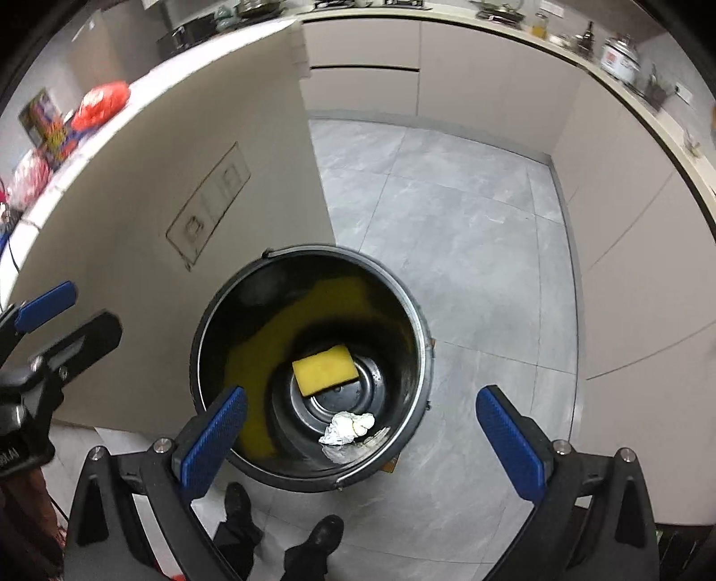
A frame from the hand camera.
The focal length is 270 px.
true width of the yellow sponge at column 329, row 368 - 0.060 metres
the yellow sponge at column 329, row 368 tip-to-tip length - 0.102 metres
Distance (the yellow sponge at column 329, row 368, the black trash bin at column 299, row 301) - 0.146 metres
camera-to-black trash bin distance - 0.359 metres
